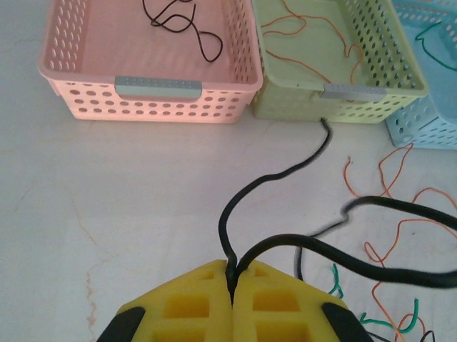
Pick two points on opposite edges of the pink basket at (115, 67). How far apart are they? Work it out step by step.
Real size ≈ 20.8 cm
Opposite edges: (39, 61), (259, 61)
Size in pixels = 259 − 39 = 220 px
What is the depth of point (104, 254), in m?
0.27
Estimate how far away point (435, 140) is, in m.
0.38
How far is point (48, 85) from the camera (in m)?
0.33
